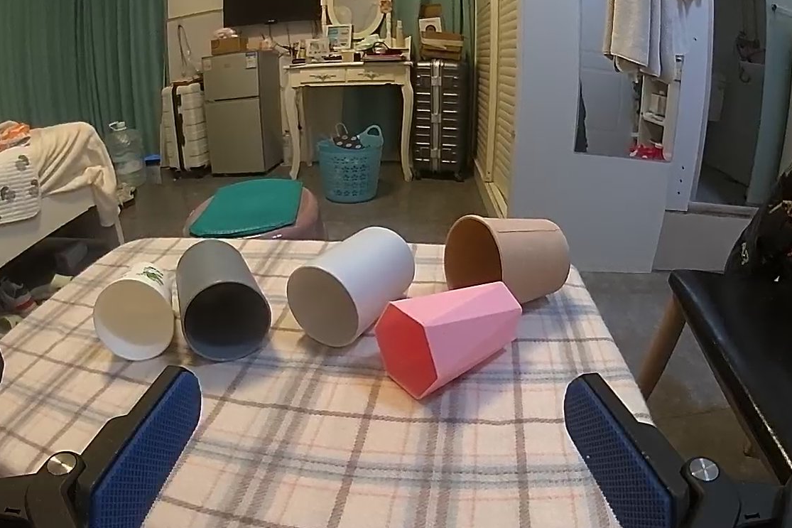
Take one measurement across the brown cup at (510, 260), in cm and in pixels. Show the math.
Real span ≈ 11.7 cm
Edge pixels: (443, 257), (570, 264)
Apparent span = √((570 - 443)² + (264 - 257)²) = 127 px
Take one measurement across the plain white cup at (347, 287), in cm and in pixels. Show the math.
Real span ≈ 11.4 cm
Edge pixels: (299, 324), (406, 243)
Apparent span = √((406 - 299)² + (324 - 243)²) = 134 px
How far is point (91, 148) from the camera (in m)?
1.459
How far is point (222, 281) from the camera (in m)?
0.301
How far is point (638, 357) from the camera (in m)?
1.057
